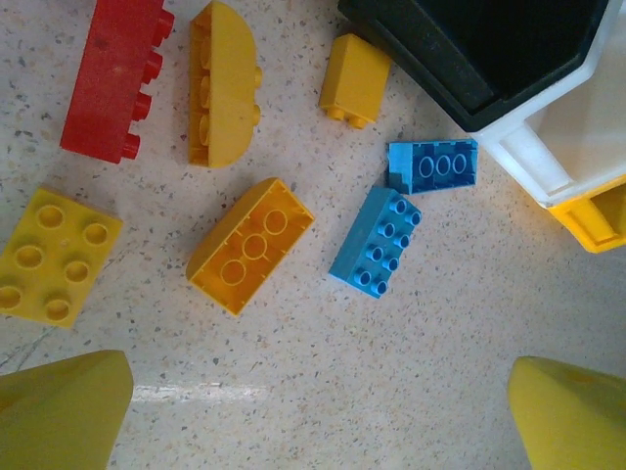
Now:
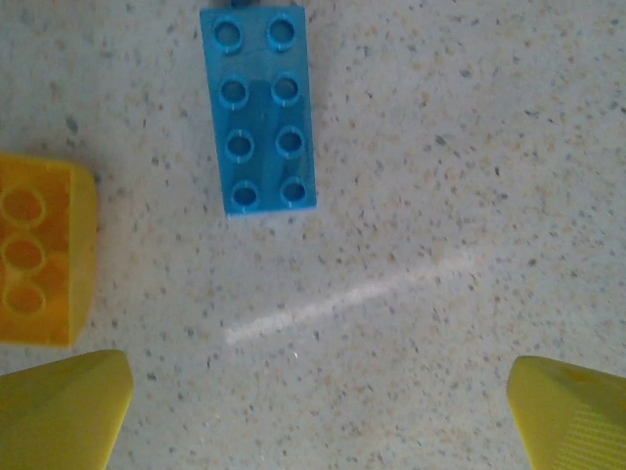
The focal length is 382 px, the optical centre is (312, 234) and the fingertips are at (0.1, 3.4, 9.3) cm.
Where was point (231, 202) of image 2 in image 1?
[356, 277]
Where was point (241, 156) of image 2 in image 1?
[375, 260]
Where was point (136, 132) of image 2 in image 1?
[315, 210]
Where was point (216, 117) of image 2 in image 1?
[372, 235]
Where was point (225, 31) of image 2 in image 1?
[398, 204]
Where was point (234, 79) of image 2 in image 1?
[392, 225]
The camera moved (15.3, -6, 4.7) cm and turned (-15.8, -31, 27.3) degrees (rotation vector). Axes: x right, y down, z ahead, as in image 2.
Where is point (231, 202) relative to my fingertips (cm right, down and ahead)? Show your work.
Same point in image 1: (356, 277)
Lens distortion: small
With the camera's turn undone = (356, 277) rotated by (15.8, 31, -27.3) degrees = (593, 78)
Shift in x = 593 - 231 = 362 px
Pixels from centre = 593 - 312 = 281 px
Depth = (focal length * move right - pixels from centre * move ahead) / shift = (382 * 15.3 - 281 * 4.7) / 362 = (5844.6 - 1320.7) / 362 = 4523.9 / 362 = 12.5 cm
Right of the camera = (x - centre x) * depth / focal length = (231 - 312) * 12.5 / 382 = -2.7 cm
Down from the camera = (y - centre y) * depth / focal length = (202 - 234) * 12.5 / 382 = -1.0 cm
From the fingertips = (right, down, depth) - fingertips = (-2.7, -1.0, 12.5) - (0.1, 3.4, 9.3) = (-2.8, -4.4, 3.2) cm
Between the fingers? no
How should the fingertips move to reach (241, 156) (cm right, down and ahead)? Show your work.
Same point in image 1: (375, 260)
Lens distortion: small
With the camera's turn undone = (375, 260) rotated by (15.8, 31, -27.3) degrees = (613, 42)
Shift in x = 613 - 241 = 372 px
Pixels from centre = 613 - 312 = 301 px
Depth = (focal length * move right - pixels from centre * move ahead) / shift = (382 * 15.3 - 301 * 4.7) / 372 = (5844.6 - 1414.7) / 372 = 4429.9 / 372 = 11.9 cm
Right of the camera = (x - centre x) * depth / focal length = (241 - 312) * 11.9 / 382 = -2.2 cm
Down from the camera = (y - centre y) * depth / focal length = (156 - 234) * 11.9 / 382 = -2.4 cm
From the fingertips = (right, down, depth) - fingertips = (-2.2, -2.4, 11.9) - (0.1, 3.4, 9.3) = (-2.3, -5.8, 2.6) cm
Between the fingers? no
